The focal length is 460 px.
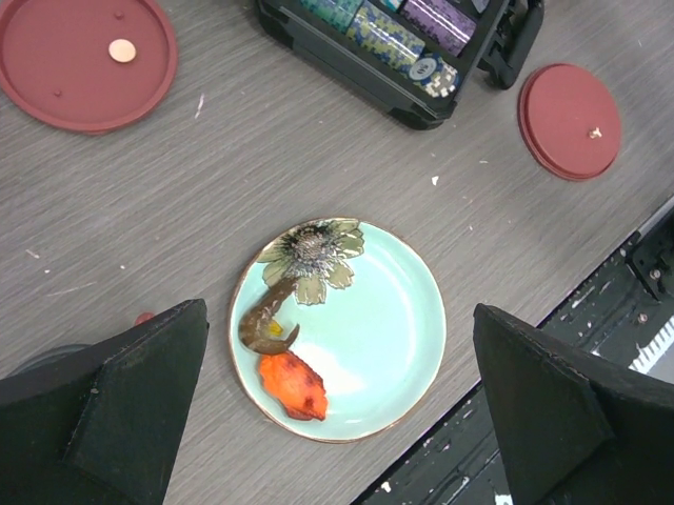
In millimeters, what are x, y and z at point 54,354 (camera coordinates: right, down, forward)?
(-214, 77, 346)

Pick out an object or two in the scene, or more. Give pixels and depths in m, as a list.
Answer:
- pale green plate (384, 326): 0.430 m
- dark sausage (266, 321): 0.385 m

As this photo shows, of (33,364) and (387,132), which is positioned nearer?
(33,364)

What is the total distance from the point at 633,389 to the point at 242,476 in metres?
0.376

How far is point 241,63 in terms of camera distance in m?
0.434

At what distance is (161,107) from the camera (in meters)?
0.409

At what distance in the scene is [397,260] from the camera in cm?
43.4

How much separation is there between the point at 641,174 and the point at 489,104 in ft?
0.738

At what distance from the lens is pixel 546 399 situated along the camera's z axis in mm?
95

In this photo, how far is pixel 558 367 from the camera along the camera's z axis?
89mm

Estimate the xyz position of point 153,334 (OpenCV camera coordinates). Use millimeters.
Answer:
(-45, 20, 111)

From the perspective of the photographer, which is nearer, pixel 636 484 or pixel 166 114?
pixel 636 484

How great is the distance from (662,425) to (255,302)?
35.3cm

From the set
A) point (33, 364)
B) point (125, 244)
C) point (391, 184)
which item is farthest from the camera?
point (391, 184)

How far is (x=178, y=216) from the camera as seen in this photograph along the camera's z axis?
400 mm

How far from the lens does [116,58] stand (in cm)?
39.3

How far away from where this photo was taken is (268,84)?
0.438 meters

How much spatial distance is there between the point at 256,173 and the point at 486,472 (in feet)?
1.200
